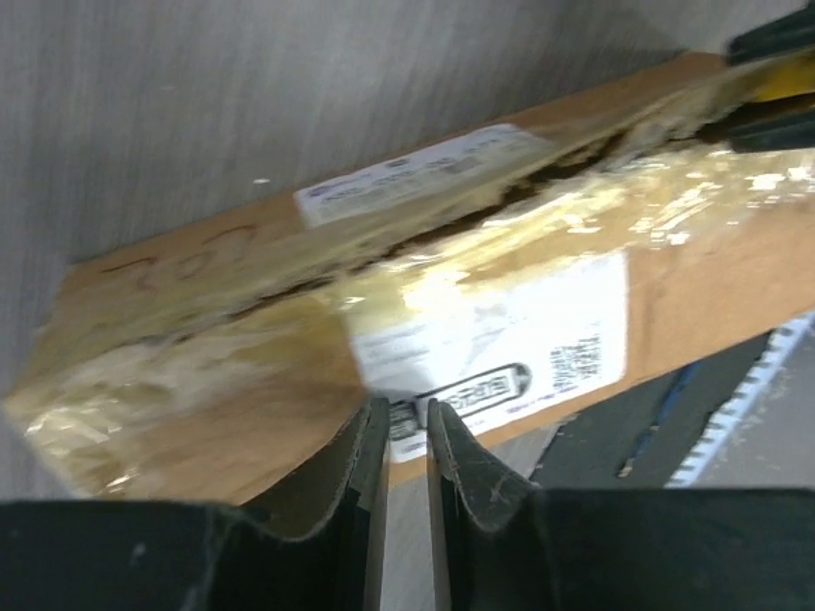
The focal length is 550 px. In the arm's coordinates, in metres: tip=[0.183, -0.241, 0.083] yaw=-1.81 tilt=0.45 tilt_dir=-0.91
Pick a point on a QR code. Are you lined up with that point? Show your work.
QR code: at (577, 363)
Spot straight below the gripper: (405, 406)
Error right in the image: about 0.051 m
Error up in the image: about 0.005 m
Image right, in the arm's axes = (cos(yaw), sin(yaw)) = (cos(-1.81), sin(-1.81)) = (-0.237, -0.972)
Image up, in the arm's axes = (-sin(yaw), cos(yaw)) = (0.972, -0.237)
Move = error right * image right + error up * image up = 0.051 * (-0.237, -0.972) + 0.005 * (0.972, -0.237) = (-0.007, -0.051) m
New position = tip + move = (0.183, -0.241) + (-0.007, -0.051) = (0.176, -0.292) m
Length of the move = sqrt((-0.007)^2 + (-0.051)^2) = 0.051 m
Lined up (within 0.02 m)? 0.051 >= 0.02, so no
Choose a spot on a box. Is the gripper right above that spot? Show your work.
Box: at (518, 269)
Spot straight below the gripper: (405, 406)
Error right in the image: about 0.029 m
Error up in the image: about 0.036 m
Image right, in the arm's axes = (cos(yaw), sin(yaw)) = (cos(-1.81), sin(-1.81)) = (-0.237, -0.972)
Image up, in the arm's axes = (-sin(yaw), cos(yaw)) = (0.972, -0.237)
Move = error right * image right + error up * image up = 0.029 * (-0.237, -0.972) + 0.036 * (0.972, -0.237) = (0.028, -0.037) m
New position = tip + move = (0.183, -0.241) + (0.028, -0.037) = (0.211, -0.278) m
Length of the move = sqrt(0.028^2 + (-0.037)^2) = 0.046 m
Lined up (within 0.02 m)? 0.046 >= 0.02, so no
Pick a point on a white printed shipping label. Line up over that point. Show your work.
White printed shipping label: at (536, 344)
Spot straight below the gripper: (405, 406)
Error right in the image: about 0.037 m
Error up in the image: about 0.013 m
Image right, in the arm's axes = (cos(yaw), sin(yaw)) = (cos(-1.81), sin(-1.81)) = (-0.237, -0.972)
Image up, in the arm's axes = (-sin(yaw), cos(yaw)) = (0.972, -0.237)
Move = error right * image right + error up * image up = 0.037 * (-0.237, -0.972) + 0.013 * (0.972, -0.237) = (0.004, -0.039) m
New position = tip + move = (0.183, -0.241) + (0.004, -0.039) = (0.187, -0.280) m
Length of the move = sqrt(0.004^2 + (-0.039)^2) = 0.039 m
Lined up already (within 0.02 m)? 0.039 >= 0.02, so no
